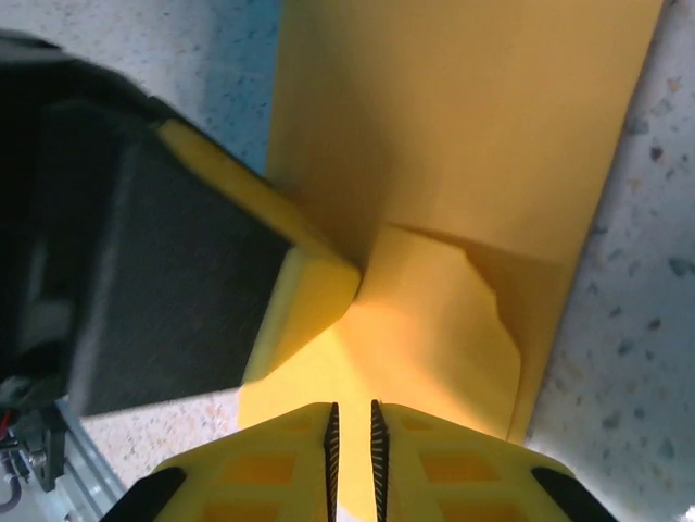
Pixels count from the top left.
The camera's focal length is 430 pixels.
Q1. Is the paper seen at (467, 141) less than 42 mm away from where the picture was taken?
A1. No.

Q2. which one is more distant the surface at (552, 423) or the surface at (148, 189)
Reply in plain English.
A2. The surface at (552, 423) sits farther back.

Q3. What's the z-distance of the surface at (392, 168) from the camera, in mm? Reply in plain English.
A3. Approximately 111 mm.

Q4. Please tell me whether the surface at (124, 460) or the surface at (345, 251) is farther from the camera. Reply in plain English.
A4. The surface at (124, 460) is the more distant one.

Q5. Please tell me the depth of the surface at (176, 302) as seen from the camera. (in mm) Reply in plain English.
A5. It's about 81 mm away.

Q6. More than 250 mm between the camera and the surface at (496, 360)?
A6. No.

